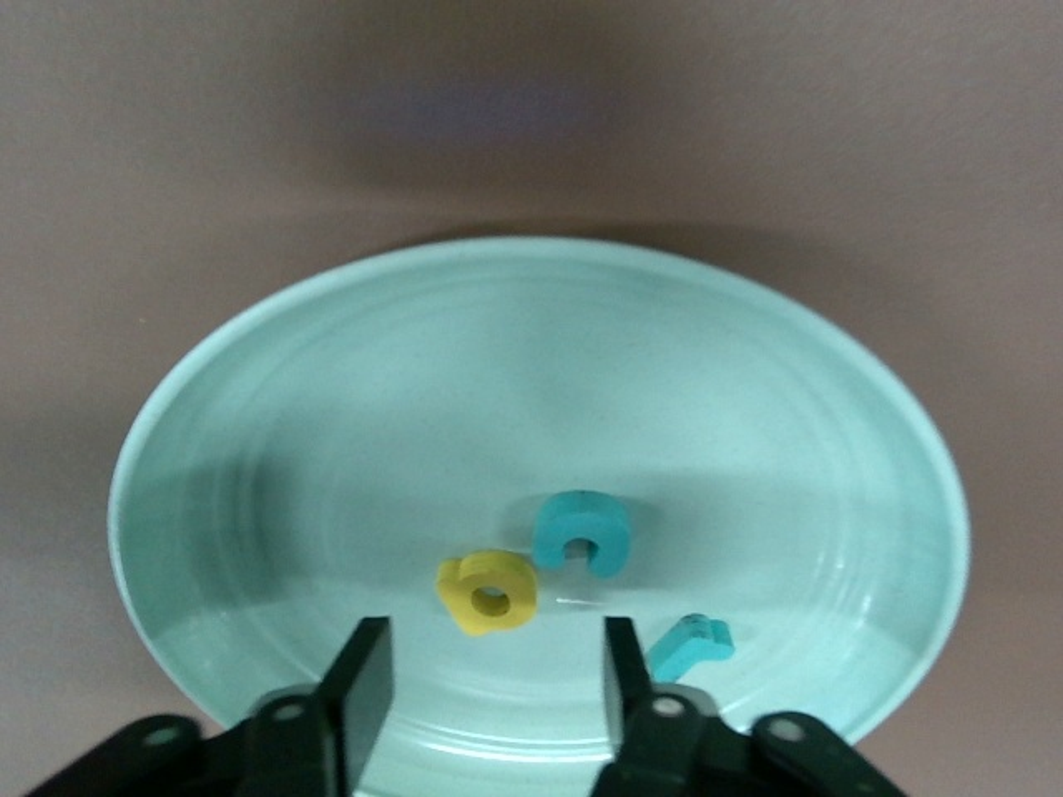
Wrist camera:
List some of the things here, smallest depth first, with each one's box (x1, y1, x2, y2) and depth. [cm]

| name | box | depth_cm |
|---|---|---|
| blue c-shaped piece | [533, 490, 631, 578] | 15.3 |
| light green bowl | [110, 237, 968, 797] | 15.4 |
| small blue block | [646, 614, 734, 682] | 17.7 |

